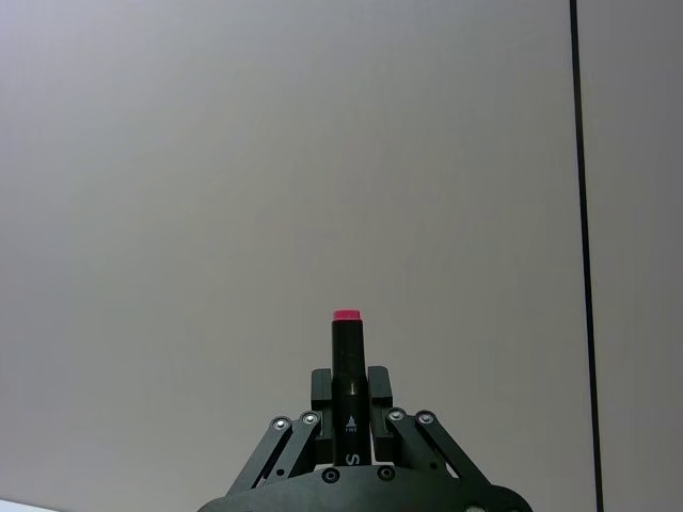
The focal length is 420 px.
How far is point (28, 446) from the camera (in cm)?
49.5
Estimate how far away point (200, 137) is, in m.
0.384
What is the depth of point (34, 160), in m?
0.447
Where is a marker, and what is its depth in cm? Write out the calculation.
Location: (349, 378)
Edges: (332, 387), (367, 387)
Size in pixels = 367 − 332 = 35 px
Physical size ≈ 1.4 cm
Depth = focal length × physical size / size in pixels = 420 × 1.4 / 35 = 16.8 cm
